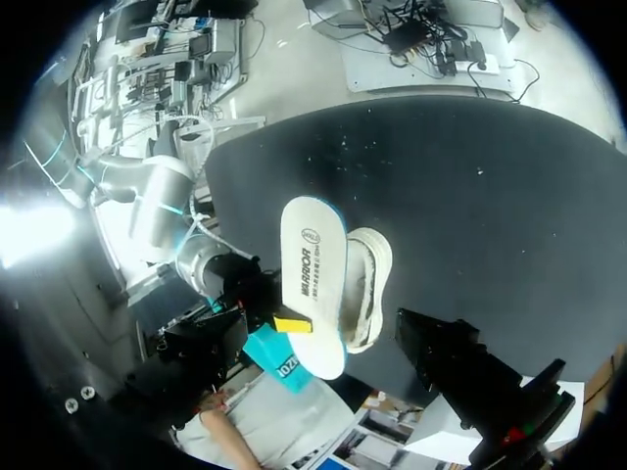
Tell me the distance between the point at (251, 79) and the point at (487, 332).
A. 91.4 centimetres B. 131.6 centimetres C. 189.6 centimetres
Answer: C. 189.6 centimetres
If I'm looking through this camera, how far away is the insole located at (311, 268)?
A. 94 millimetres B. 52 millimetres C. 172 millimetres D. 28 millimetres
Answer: C. 172 millimetres
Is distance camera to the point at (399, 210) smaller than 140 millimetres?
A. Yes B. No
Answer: B. No
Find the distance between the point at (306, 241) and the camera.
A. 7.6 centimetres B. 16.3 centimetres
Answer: B. 16.3 centimetres
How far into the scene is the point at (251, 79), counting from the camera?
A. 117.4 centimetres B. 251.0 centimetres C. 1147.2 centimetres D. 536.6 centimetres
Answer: A. 117.4 centimetres
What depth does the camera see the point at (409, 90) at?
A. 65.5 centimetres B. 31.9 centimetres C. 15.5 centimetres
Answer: A. 65.5 centimetres
